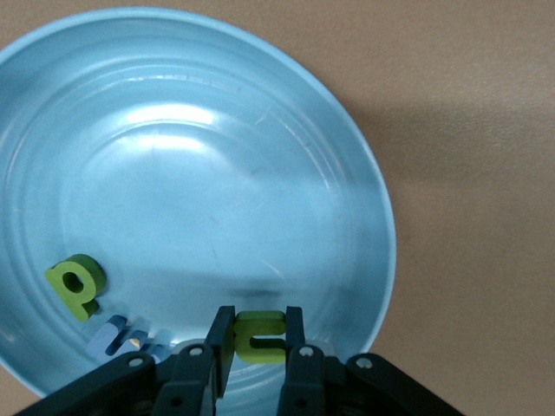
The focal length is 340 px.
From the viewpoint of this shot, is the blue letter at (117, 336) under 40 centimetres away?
Yep
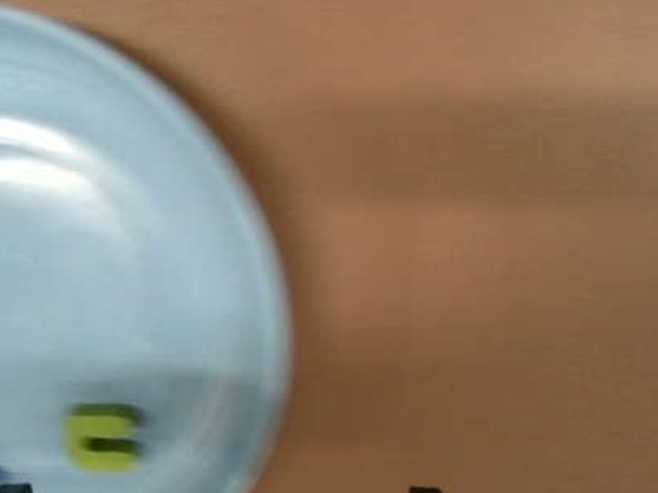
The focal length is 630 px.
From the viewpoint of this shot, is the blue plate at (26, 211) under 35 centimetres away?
Yep
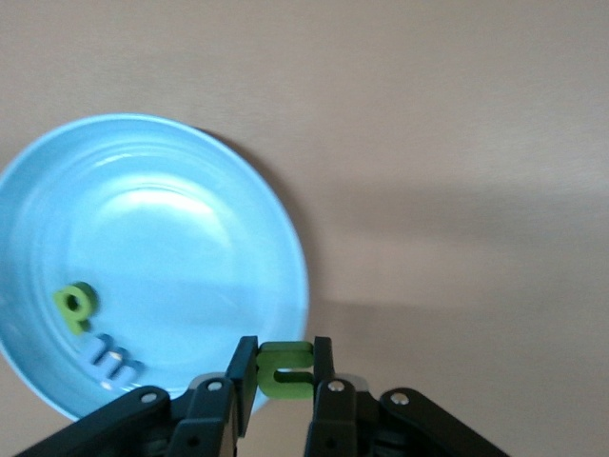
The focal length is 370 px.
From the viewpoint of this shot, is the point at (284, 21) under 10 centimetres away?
Nope
